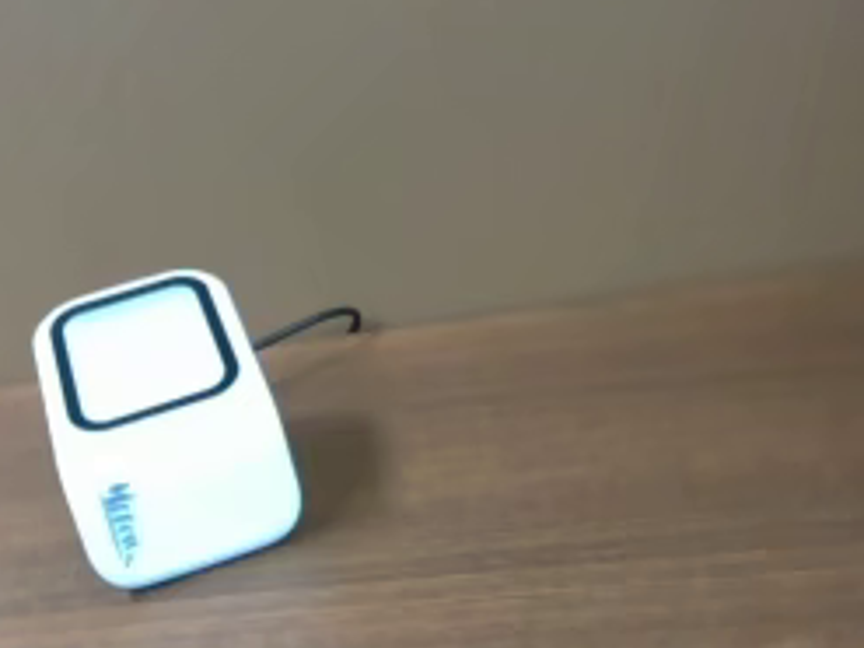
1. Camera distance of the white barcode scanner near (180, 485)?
17.7 in
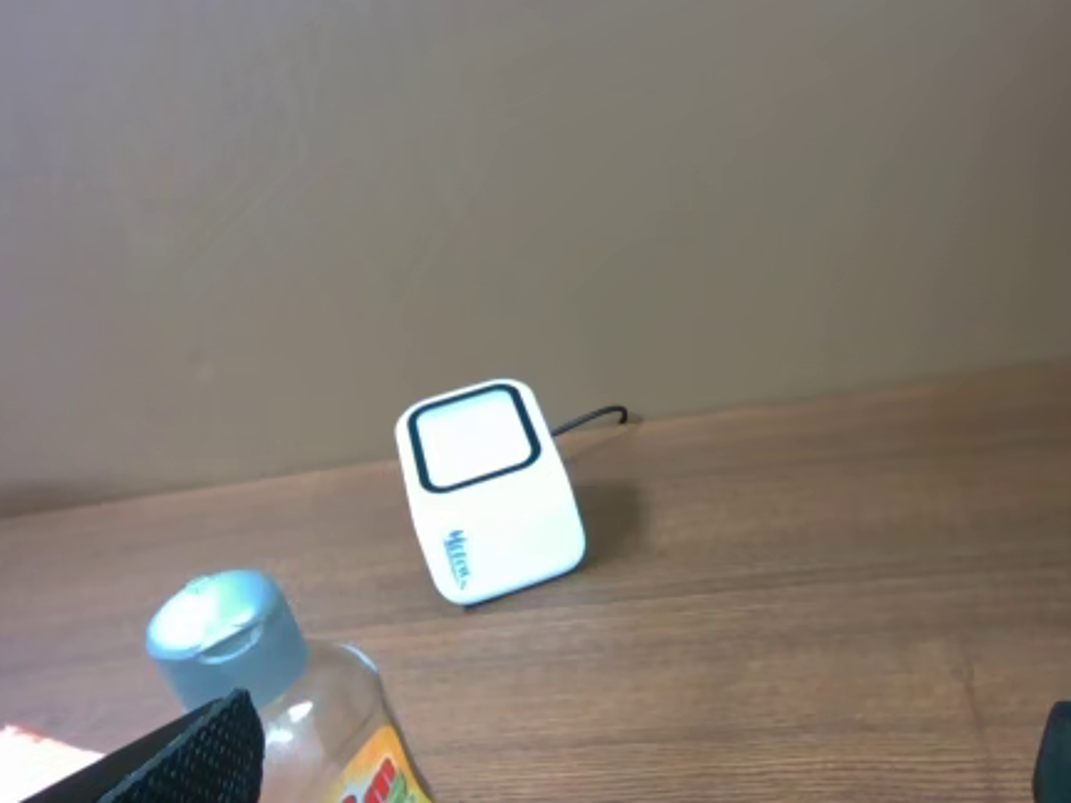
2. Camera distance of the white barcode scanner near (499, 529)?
17.7 in
